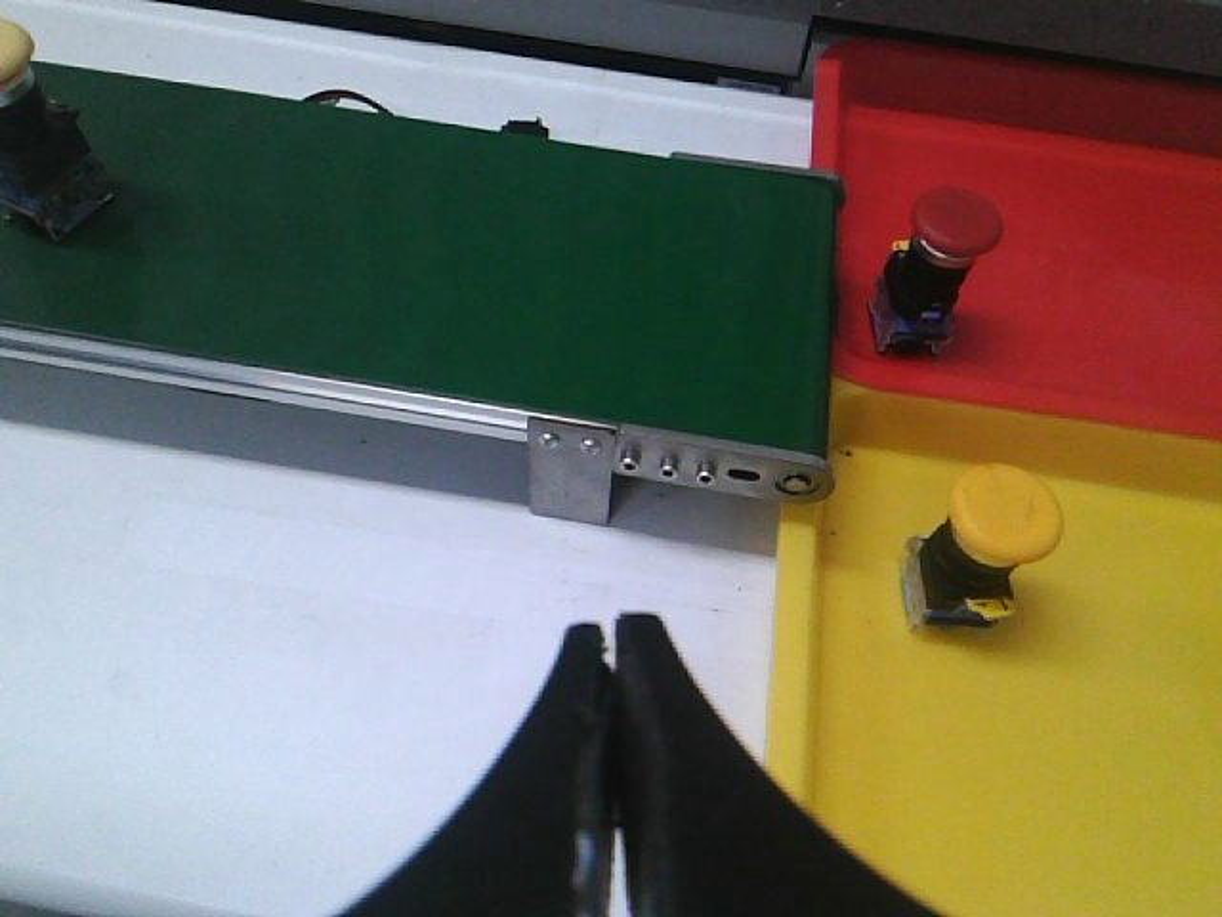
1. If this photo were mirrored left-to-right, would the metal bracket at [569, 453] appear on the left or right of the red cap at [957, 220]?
right
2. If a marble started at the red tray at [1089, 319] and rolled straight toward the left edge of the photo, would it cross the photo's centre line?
yes
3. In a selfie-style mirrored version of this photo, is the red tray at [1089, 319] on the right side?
no
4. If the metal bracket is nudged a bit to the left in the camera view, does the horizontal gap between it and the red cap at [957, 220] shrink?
no
